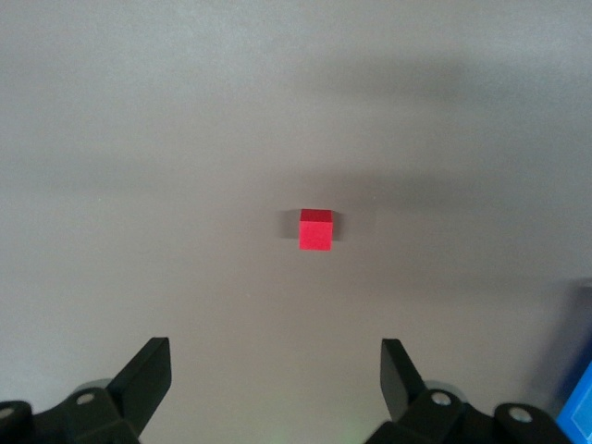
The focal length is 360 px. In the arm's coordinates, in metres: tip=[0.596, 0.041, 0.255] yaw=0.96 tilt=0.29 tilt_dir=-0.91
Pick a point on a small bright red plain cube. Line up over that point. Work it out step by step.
Small bright red plain cube: pixel (315, 222)
Going straight down, the gripper lands at: (308, 200)
Error right in the image ≈ 0.010 m
Error up in the image ≈ -0.015 m
Image right, in the arm's axes = (cos(yaw), sin(yaw)) = (cos(0.96), sin(0.96)) = (0.574, 0.819)
Image up, in the arm's axes = (-sin(yaw), cos(yaw)) = (-0.819, 0.574)
Move = error right * image right + error up * image up = 0.010 * (0.574, 0.819) + (-0.015) * (-0.819, 0.574) = (0.018, 0.000) m
New position = tip + move = (0.596, 0.041) + (0.018, 0.000) = (0.614, 0.041) m
Length of the move = sqrt(0.018^2 + 0.000^2) = 0.018 m
Lined up to begin with (within 0.02 m)? 0.018 < 0.02, so yes
